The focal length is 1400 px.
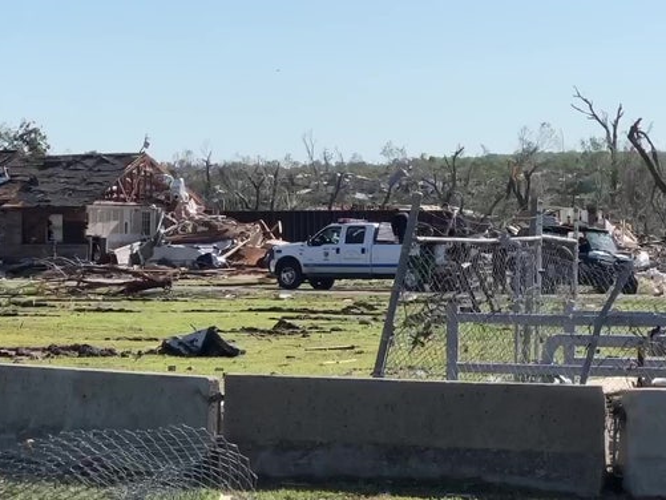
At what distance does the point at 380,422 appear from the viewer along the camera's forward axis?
10.5m

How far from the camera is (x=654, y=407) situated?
399 inches

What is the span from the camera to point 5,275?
167 ft

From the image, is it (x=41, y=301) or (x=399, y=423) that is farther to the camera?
(x=41, y=301)

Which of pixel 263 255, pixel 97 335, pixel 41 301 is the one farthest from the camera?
pixel 263 255

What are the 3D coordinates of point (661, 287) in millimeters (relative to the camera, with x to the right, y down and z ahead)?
(6749, 779, 28899)

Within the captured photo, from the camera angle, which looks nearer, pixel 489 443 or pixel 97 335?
pixel 489 443

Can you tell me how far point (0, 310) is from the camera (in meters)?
31.1

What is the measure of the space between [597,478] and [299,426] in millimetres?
2248

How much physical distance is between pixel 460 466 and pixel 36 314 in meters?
20.9

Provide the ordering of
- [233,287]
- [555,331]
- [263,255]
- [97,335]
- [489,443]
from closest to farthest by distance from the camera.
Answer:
1. [489,443]
2. [555,331]
3. [97,335]
4. [233,287]
5. [263,255]

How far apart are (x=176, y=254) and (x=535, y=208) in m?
40.8

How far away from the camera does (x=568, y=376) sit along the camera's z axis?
13010mm

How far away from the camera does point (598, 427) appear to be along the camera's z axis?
10.2 metres

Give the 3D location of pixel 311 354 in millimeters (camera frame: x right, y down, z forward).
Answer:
(-310, 1523, 20435)

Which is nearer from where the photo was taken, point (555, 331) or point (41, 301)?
point (555, 331)

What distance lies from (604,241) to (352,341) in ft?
61.4

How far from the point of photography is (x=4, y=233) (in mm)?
56654

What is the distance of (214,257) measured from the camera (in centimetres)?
5338

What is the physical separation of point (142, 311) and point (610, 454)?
2128 centimetres

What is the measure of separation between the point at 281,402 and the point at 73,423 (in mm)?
1706

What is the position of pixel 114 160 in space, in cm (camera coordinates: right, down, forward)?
(-931, -383, 5971)

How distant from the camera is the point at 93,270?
43.1 m
